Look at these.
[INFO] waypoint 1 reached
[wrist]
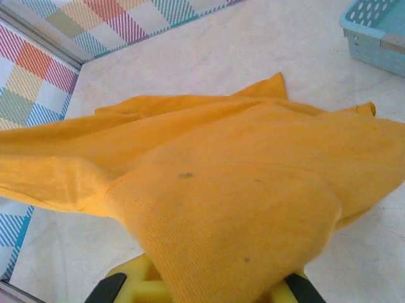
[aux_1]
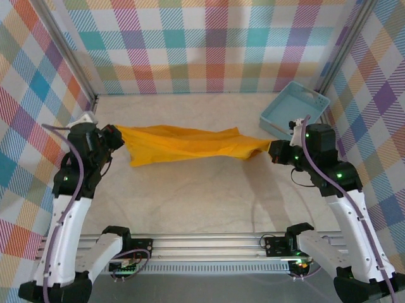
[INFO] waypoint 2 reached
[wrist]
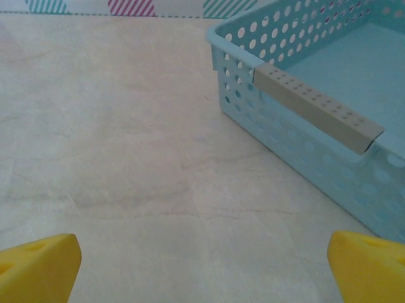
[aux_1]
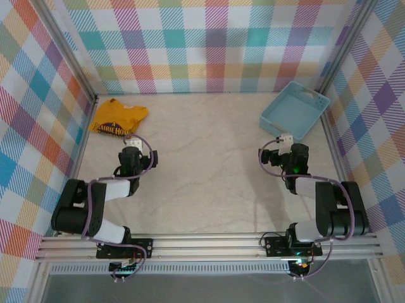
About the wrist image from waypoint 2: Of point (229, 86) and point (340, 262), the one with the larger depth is point (229, 86).
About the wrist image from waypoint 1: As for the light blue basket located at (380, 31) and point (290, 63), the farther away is point (290, 63).
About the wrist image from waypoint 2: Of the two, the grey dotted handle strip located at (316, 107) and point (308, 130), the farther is point (308, 130).
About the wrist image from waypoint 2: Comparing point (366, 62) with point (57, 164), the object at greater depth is point (366, 62).
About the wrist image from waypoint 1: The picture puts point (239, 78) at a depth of 19.0 inches.
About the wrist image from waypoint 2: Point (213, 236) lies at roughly 7.0 inches from the camera.
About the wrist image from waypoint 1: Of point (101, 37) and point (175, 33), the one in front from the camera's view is point (175, 33).
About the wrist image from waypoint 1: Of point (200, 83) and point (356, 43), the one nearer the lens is point (356, 43).
